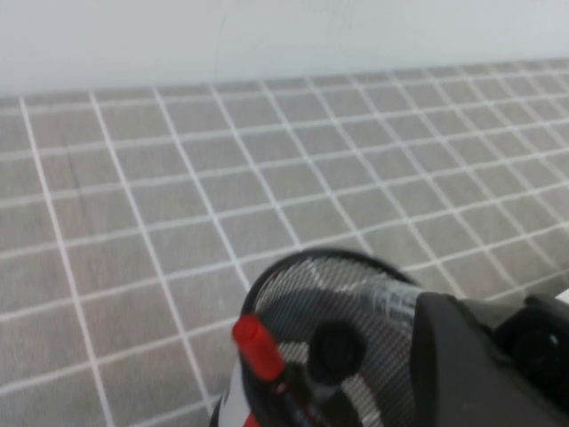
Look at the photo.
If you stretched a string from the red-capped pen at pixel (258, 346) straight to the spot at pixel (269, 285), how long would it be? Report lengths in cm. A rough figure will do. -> approximately 5cm
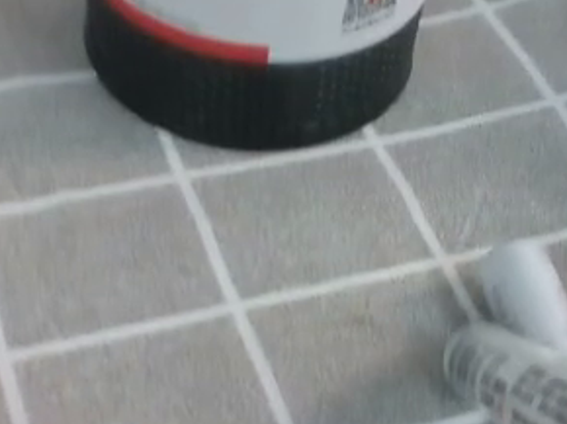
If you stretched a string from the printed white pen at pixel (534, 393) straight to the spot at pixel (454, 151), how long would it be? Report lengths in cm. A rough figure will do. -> approximately 8cm
